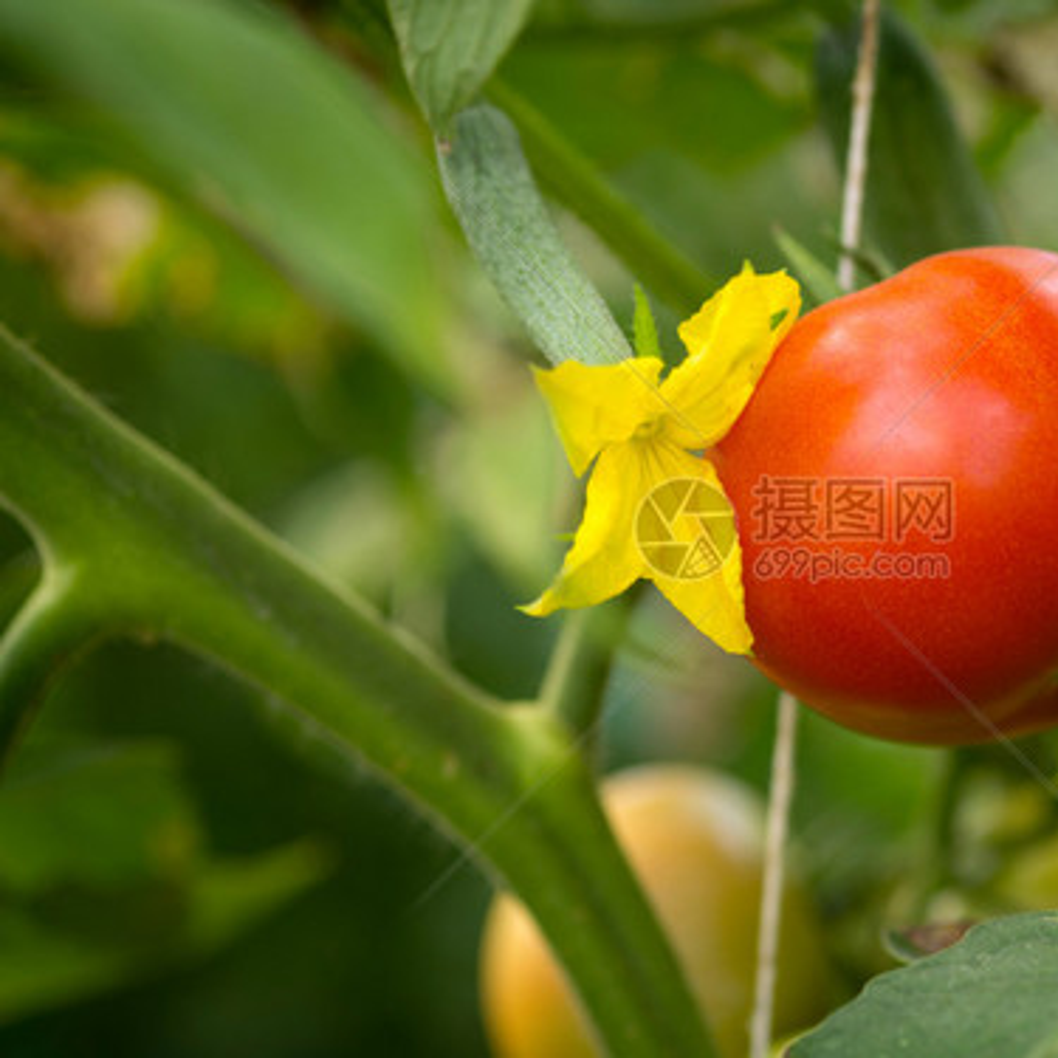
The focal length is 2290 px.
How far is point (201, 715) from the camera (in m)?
0.542
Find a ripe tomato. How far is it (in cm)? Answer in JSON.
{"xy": [980, 497], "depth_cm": 24.9}
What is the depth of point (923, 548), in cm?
24.9
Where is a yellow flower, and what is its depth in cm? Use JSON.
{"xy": [664, 464], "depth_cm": 24.9}
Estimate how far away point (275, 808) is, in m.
0.536
